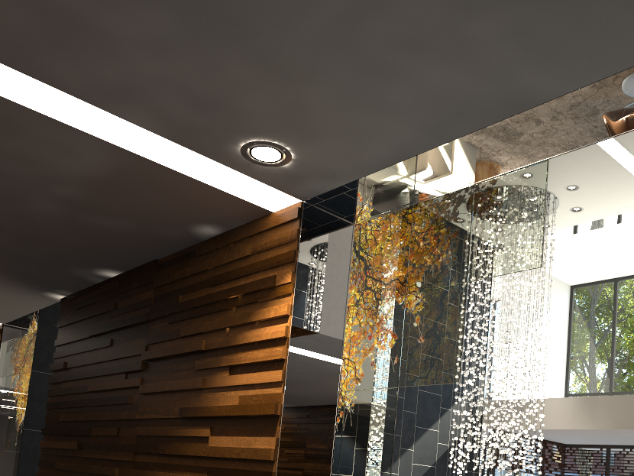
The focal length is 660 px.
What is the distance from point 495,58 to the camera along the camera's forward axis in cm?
198

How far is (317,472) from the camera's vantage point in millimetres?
2674

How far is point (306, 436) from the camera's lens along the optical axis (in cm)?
268

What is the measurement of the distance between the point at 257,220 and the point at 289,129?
0.82 meters

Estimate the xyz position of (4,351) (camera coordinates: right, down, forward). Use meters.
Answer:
(-2.89, 1.02, 6.04)

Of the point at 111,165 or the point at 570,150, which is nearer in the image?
the point at 570,150

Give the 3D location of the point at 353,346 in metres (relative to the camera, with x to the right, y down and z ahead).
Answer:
(0.23, 0.68, 4.24)

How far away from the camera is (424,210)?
13.6 ft

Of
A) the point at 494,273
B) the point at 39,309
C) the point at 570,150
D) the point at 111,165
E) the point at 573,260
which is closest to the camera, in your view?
the point at 570,150

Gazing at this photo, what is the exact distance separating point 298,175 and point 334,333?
687mm

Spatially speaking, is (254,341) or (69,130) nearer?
(69,130)

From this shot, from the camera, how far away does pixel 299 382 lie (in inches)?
107

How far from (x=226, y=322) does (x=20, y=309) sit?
312 centimetres

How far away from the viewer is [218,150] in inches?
103

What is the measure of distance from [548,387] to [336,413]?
34.0ft

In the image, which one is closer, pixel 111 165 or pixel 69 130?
pixel 69 130

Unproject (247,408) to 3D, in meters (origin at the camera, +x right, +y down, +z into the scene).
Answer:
(-0.30, 0.71, 2.75)

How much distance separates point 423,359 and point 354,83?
202 cm

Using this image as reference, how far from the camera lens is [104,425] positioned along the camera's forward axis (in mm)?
3877

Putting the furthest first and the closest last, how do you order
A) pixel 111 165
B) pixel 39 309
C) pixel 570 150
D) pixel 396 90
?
pixel 39 309 > pixel 111 165 > pixel 570 150 > pixel 396 90

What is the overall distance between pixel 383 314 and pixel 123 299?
1.61 metres

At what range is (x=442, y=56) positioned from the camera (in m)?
1.99

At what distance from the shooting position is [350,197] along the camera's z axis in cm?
287
